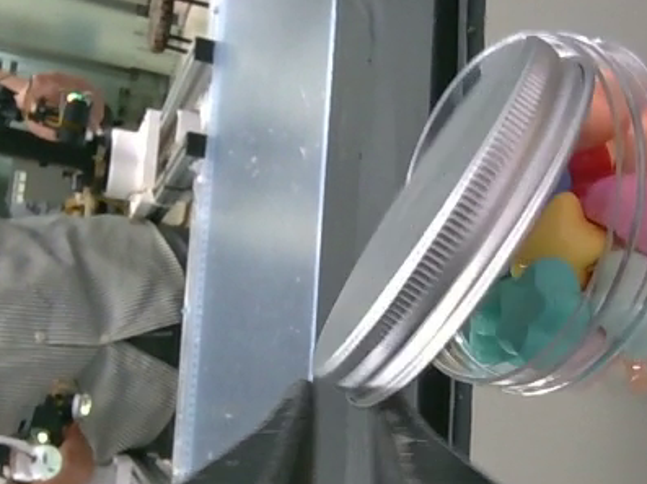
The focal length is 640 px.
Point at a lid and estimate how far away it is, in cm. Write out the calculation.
Position in the image: (501, 131)
Edge pixels: (363, 405), (548, 44)
Size in pixels = sqrt((548 - 363)^2 + (405 - 44)^2) = 406 px
Physical size: about 7.3 cm
Distance from the camera = focal length * physical size / size in pixels = 640 * 7.3 / 406 = 11.5 cm
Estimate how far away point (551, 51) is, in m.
0.112
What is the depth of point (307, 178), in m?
0.441
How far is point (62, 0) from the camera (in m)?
4.396
